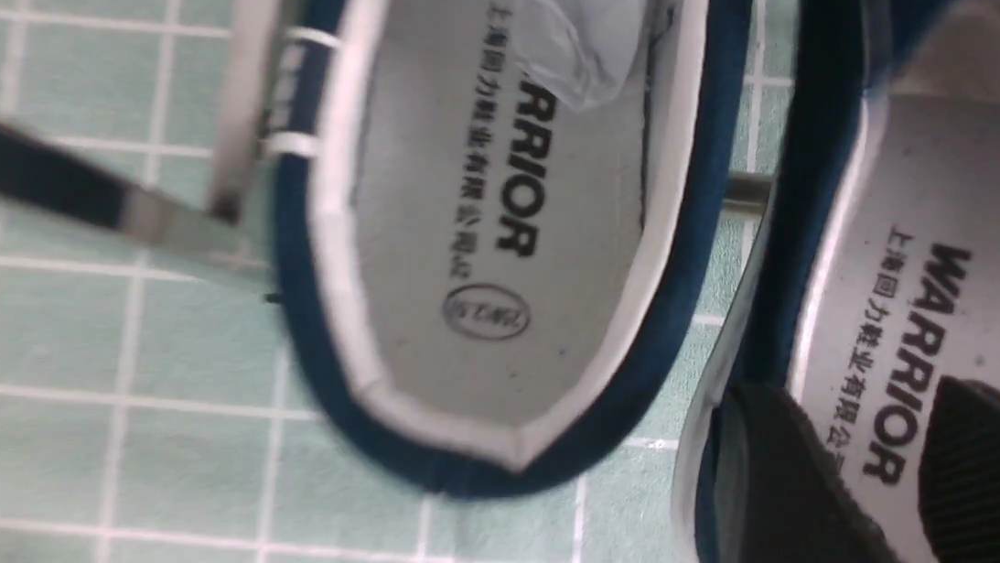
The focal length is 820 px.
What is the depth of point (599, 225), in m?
0.17
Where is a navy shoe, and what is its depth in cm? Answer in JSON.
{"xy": [496, 218], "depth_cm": 17.2}
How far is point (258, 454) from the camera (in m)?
0.26
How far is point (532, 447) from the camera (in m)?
0.11
